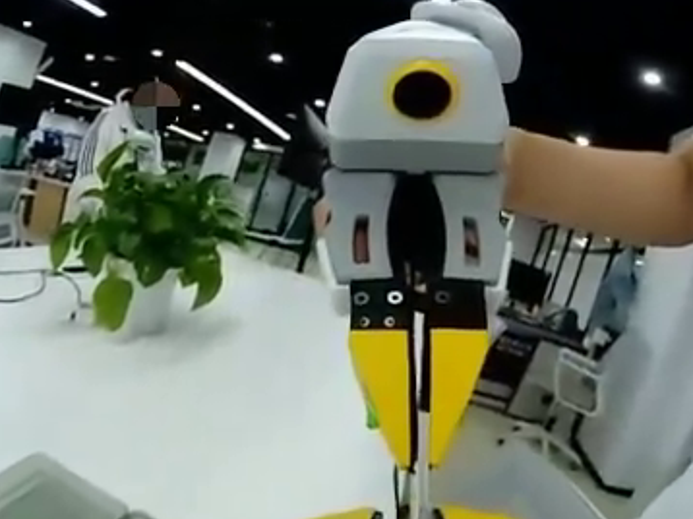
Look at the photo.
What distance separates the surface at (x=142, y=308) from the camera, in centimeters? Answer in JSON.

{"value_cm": 63.7}

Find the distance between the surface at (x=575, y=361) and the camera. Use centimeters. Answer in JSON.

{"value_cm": 236.7}

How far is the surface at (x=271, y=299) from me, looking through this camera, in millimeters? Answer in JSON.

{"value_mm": 1256}

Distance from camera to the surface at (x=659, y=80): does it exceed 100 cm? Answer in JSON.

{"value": true}

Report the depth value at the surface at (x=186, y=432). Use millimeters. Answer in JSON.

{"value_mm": 421}

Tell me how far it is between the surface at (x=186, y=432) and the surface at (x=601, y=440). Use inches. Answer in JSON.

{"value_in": 100.6}

